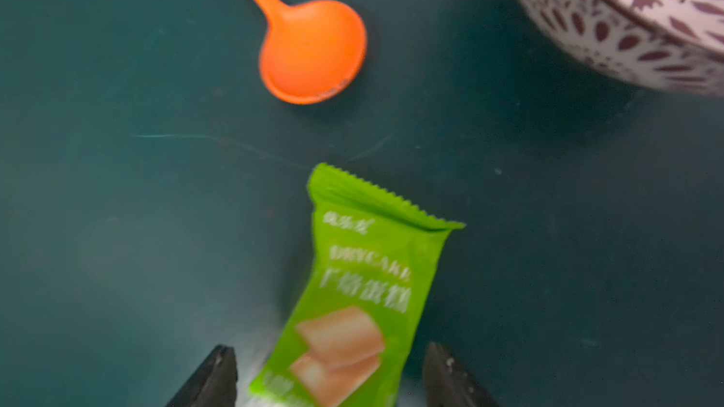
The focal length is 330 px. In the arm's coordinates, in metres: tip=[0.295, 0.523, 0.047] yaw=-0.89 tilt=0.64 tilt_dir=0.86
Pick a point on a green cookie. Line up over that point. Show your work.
Green cookie: pixel (356, 301)
Going straight down, the gripper lands at: (322, 364)
Offset right in the image ≈ 0.010 m
Offset up in the image ≈ 0.017 m
Image right, in the arm's axes = (cos(yaw), sin(yaw)) = (cos(-0.89), sin(-0.89)) = (0.629, -0.777)
Image up, in the arm's axes = (-sin(yaw), cos(yaw)) = (0.777, 0.629)
Move = offset right × image right + offset up × image up = 0.010 × (0.629, -0.777) + 0.017 × (0.777, 0.629) = (0.019, 0.003) m
Target = tip + move = (0.295, 0.523) + (0.019, 0.003) = (0.314, 0.526) m
Length of the move = √(0.019² + 0.003²) = 0.019 m
Lined up before the move (within 0.02 m)? 0.019 < 0.02, so yes
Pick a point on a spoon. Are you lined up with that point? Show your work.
Spoon: pixel (311, 51)
Going straight down, the gripper lands at: (322, 364)
Offset right in the image ≈ -0.007 m
Offset up in the image ≈ 0.105 m
Image right, in the arm's axes = (cos(yaw), sin(yaw)) = (cos(-0.89), sin(-0.89)) = (0.629, -0.777)
Image up, in the arm's axes = (-sin(yaw), cos(yaw)) = (0.777, 0.629)
Move = offset right × image right + offset up × image up = -0.007 × (0.629, -0.777) + 0.105 × (0.777, 0.629) = (0.077, 0.071) m
Target = tip + move = (0.295, 0.523) + (0.077, 0.071) = (0.372, 0.594) m
Length of the move = √(0.077² + 0.071²) = 0.105 m
Lined up (within 0.02 m)? 0.105 ≥ 0.02, so no
